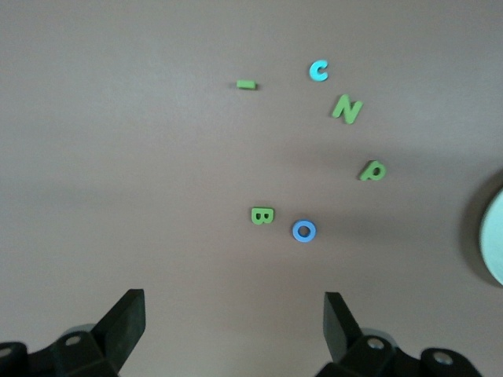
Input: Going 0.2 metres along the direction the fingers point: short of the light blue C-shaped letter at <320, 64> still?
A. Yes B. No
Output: A.
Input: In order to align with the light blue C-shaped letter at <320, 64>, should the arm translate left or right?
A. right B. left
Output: A.
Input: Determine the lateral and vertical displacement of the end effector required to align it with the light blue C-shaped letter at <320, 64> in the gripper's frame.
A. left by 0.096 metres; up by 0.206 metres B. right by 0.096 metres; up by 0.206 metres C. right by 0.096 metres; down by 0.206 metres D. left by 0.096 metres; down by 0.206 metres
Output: B.
